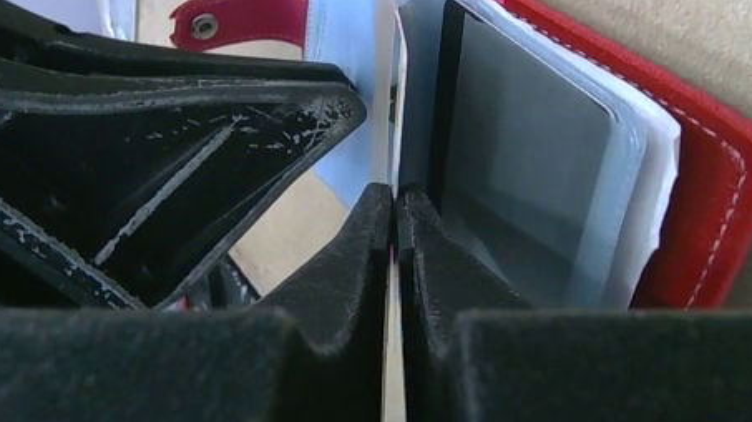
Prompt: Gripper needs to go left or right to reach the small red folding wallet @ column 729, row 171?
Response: Easy: right.

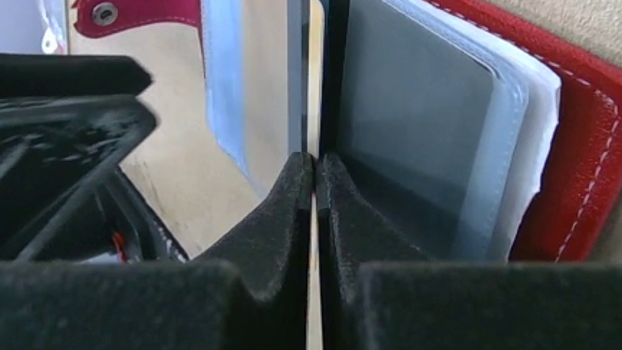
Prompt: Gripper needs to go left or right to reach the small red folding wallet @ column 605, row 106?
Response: Easy: right.

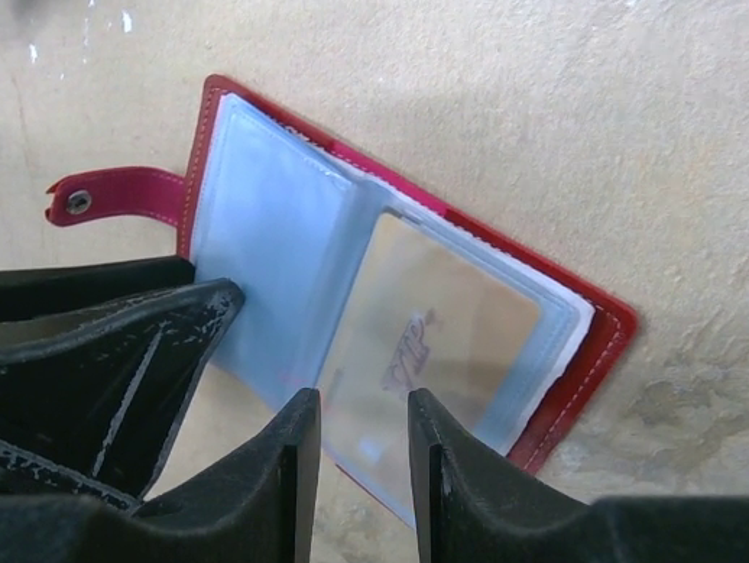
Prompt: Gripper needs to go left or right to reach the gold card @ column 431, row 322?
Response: Easy: right.

